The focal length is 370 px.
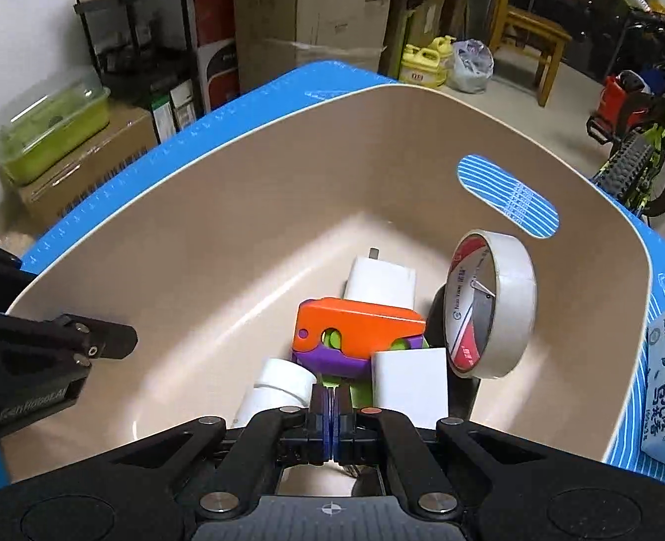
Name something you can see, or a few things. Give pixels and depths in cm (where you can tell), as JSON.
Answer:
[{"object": "bottle", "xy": [284, 380], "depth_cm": 18.7}, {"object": "bicycle", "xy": [641, 124]}, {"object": "bin", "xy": [267, 184], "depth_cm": 20.7}, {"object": "toy", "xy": [358, 328], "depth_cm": 19.6}]

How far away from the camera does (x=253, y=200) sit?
20.7 cm

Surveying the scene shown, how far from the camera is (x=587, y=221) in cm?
19.5

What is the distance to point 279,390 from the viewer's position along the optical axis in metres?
0.18

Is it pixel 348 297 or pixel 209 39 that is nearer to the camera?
pixel 348 297

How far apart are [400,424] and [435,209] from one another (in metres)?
0.22

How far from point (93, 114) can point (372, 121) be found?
870 millimetres

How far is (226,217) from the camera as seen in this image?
198 mm

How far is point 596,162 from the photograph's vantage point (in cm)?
133.1

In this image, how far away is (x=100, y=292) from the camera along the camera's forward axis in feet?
0.49

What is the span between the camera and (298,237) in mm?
262

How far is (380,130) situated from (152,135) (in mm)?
872

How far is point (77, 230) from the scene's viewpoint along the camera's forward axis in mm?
293

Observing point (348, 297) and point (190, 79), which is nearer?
point (348, 297)

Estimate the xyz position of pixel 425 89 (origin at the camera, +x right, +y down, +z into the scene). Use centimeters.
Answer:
(6.2, -12.4, 22.5)

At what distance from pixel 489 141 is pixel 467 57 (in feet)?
5.21

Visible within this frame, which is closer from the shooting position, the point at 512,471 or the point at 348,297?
the point at 512,471

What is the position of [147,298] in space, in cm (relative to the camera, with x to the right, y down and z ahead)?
(-9.8, 1.3, 17.9)
